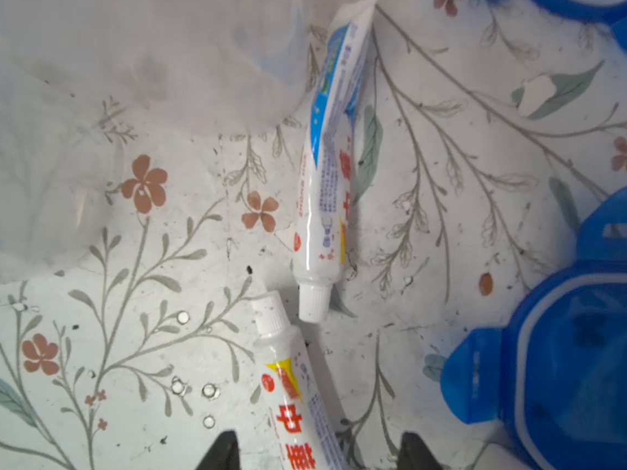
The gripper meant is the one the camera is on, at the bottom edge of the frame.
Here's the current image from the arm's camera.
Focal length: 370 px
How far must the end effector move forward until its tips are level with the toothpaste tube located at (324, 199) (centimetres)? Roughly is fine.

6

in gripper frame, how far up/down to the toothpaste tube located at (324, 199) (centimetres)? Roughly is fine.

5 up

